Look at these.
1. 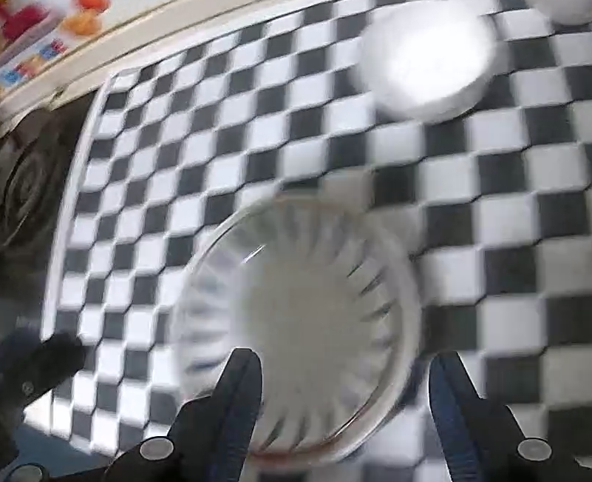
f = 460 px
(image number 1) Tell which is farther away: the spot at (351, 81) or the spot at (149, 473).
The spot at (351, 81) is the farther one.
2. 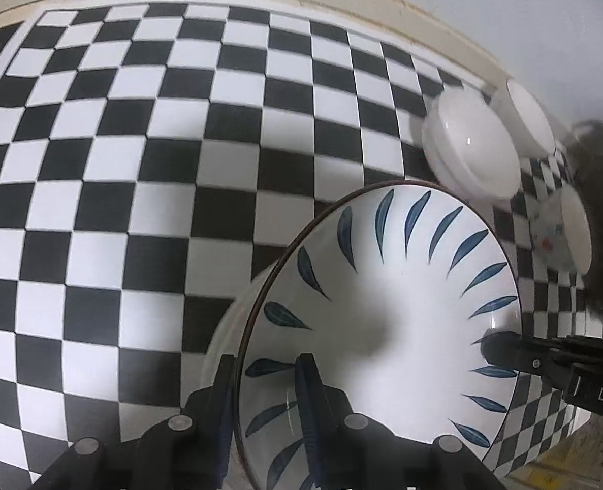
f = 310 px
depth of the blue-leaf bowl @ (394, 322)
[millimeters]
About 147 mm from the camera.
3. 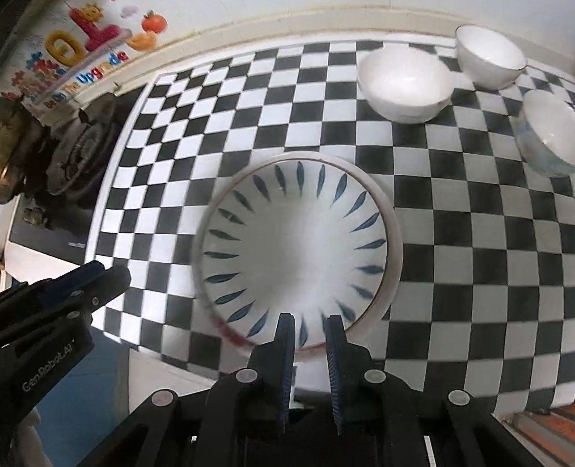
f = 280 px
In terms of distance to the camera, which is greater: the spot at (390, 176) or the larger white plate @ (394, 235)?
The spot at (390, 176) is farther.
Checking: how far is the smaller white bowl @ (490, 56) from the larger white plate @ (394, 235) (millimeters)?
Straight line: 378 mm.
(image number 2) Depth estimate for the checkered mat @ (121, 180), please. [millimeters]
Close to 192 mm.
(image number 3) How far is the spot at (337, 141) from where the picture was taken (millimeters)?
It's 314 mm away.
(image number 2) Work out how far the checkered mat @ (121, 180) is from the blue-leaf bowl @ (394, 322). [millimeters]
approx 200 mm
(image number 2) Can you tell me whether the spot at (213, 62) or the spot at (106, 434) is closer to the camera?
The spot at (106, 434).
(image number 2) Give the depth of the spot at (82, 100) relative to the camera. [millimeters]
Roughly 192 mm from the viewpoint.
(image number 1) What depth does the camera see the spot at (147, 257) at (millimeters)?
Maybe 467 mm.
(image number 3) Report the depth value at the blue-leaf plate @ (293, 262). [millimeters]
That's 268 mm.
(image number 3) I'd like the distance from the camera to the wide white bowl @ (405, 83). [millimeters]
About 291 mm from the camera.
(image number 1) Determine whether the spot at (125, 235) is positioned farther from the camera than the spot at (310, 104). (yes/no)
Yes.
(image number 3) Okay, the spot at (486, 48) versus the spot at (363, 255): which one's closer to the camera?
The spot at (363, 255) is the nearer one.
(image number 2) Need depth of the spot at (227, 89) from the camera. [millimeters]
About 233 mm.
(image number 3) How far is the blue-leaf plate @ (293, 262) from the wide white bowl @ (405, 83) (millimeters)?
That's roughly 266 mm.
